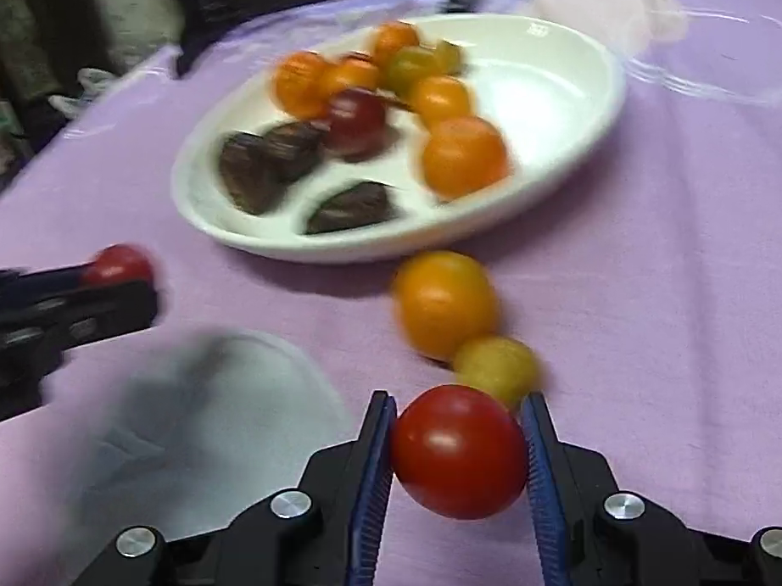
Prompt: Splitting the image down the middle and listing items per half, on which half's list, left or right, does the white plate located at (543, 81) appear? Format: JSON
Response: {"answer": "right"}

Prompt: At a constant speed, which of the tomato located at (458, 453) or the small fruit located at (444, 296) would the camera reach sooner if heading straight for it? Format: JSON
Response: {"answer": "the tomato"}

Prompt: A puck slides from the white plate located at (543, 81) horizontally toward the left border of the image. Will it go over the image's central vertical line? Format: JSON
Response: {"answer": "yes"}

